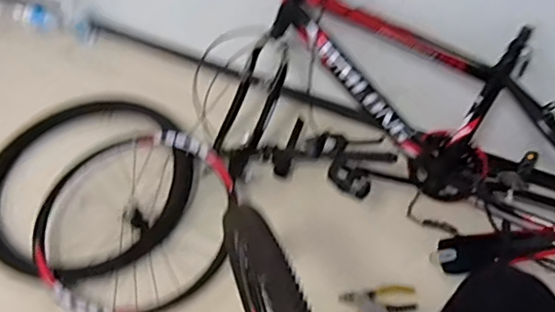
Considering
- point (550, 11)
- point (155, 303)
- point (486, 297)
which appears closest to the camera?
point (486, 297)

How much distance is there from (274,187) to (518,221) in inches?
21.03

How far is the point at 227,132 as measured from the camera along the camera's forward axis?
4.320 feet

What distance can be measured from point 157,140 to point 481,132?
30.41 inches

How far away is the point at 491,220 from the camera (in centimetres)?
115.4

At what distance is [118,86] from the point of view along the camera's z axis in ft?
4.89

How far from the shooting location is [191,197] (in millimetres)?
1266

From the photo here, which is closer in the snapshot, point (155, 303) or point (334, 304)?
point (155, 303)

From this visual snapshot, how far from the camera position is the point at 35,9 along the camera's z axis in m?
1.60

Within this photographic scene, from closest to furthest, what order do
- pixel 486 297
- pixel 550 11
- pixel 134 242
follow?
pixel 486 297
pixel 550 11
pixel 134 242

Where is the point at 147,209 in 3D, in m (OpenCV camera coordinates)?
(-0.301, 0.124, 1.196)

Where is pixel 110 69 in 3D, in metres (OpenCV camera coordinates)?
(-0.493, -0.252, 1.548)

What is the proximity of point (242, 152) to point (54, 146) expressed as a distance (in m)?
0.51

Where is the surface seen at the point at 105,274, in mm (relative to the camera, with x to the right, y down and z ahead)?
(-374, 258, 1121)

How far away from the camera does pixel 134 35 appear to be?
62.15 inches

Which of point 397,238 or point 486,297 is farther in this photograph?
point 397,238

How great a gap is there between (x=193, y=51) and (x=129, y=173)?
0.46 m

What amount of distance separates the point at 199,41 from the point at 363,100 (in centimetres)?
56.7

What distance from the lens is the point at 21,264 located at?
1166mm

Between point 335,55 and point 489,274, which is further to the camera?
point 335,55

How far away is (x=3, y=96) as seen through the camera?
1528 mm

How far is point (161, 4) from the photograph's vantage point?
1407 mm

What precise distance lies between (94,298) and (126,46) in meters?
0.83
